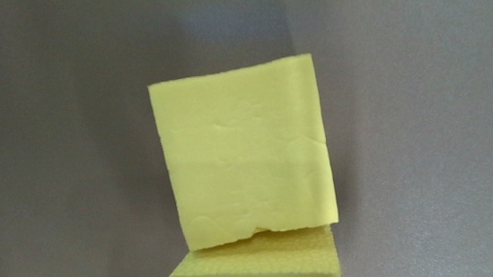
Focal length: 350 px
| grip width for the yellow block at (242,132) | 5.9 centimeters |
